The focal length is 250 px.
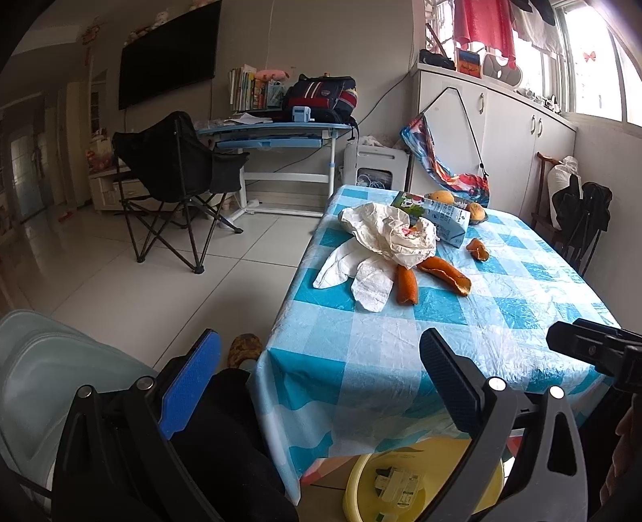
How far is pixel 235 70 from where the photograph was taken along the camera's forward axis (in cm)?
111.2

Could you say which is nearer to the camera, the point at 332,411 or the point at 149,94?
the point at 332,411

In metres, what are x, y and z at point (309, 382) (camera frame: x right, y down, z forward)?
(-0.008, 0.086, 0.162)

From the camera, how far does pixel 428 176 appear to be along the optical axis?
1232 mm

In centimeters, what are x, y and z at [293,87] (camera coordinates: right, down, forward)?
(-13.3, -85.5, 101.0)

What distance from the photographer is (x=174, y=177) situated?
2.566 ft

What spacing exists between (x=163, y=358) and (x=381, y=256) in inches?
27.28

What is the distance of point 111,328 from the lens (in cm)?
65.1

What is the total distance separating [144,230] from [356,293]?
62.29 inches

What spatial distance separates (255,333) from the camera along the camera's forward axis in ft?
2.378

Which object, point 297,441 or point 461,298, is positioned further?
point 461,298

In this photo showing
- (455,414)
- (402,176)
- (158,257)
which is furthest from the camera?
(402,176)

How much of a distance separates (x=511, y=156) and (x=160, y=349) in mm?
1874

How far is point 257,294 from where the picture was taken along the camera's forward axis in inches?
34.88

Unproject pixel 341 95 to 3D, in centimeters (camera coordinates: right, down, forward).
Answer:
(9.8, -78.1, 98.7)

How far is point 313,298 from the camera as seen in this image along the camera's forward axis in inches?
8.77

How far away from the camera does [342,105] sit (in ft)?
3.248

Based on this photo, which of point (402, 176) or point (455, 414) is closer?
point (455, 414)

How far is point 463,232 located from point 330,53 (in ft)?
4.930

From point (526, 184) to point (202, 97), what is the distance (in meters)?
2.282

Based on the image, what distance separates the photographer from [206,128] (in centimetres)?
103.5

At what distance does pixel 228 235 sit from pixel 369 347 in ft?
4.126

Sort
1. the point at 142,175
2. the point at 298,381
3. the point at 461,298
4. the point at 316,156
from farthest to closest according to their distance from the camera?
the point at 316,156 → the point at 142,175 → the point at 461,298 → the point at 298,381
